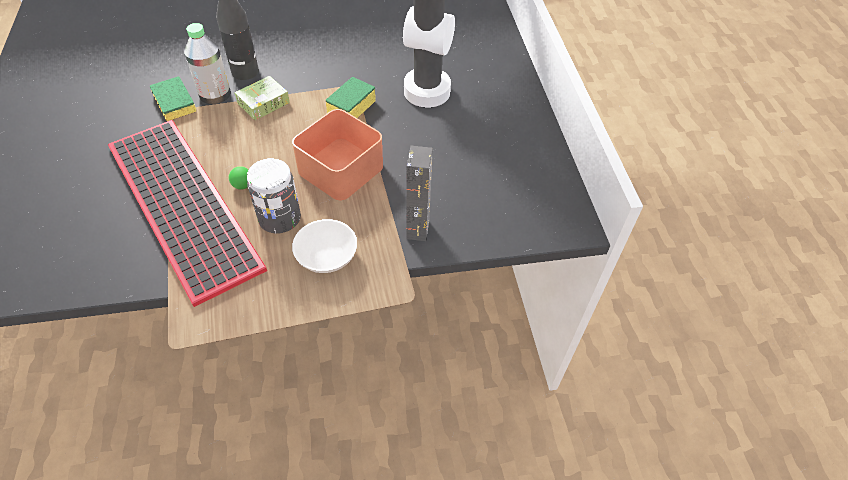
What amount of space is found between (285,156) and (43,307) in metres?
0.488

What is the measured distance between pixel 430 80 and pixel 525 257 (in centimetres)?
43.9

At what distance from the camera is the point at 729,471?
4.806 ft

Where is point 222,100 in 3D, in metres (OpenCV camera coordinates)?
(-0.425, -0.294, 1.307)

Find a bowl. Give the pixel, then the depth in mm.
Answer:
(324, 245), 1081 mm

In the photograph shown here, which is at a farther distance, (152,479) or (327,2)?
(327,2)

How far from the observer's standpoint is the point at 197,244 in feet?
3.477

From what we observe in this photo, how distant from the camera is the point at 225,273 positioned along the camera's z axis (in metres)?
1.025

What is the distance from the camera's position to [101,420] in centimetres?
150.3

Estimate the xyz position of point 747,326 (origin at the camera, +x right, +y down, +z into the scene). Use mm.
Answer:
(890, 238, 1705)

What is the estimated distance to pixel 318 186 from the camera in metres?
1.162

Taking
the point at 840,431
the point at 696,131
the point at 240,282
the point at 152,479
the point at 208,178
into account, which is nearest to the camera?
the point at 240,282

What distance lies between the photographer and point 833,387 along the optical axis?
5.253 ft

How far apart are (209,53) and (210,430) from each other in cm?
87.6

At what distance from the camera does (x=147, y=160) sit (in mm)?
1176

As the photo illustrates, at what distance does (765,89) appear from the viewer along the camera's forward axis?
91.65 inches

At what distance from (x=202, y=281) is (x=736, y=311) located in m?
1.437

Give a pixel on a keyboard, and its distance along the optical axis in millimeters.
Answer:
[186, 213], 1101 millimeters

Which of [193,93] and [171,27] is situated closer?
[193,93]
